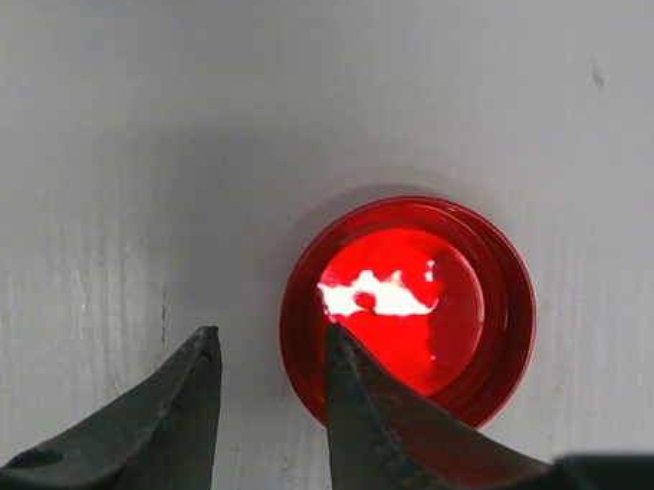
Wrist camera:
A string stretched from point (301, 456) to point (492, 464) would measure 10.8 centimeters.
A string stretched from point (505, 5) to point (109, 5) would measure 10.0 centimeters.
A string stretched from point (144, 335) to point (227, 451) would measure 3.9 centimeters.
The depth of point (301, 456) is 16.9 centimeters.
